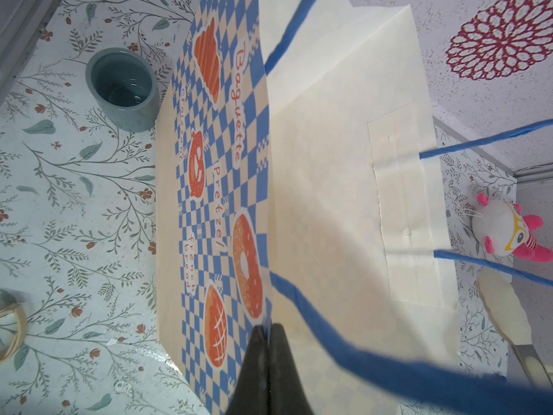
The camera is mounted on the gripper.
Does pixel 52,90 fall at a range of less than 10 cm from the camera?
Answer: No.
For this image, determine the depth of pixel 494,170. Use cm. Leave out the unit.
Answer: 68.0
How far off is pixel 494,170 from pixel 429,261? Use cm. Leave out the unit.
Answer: 67.9
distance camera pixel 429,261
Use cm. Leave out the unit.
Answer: 22.3
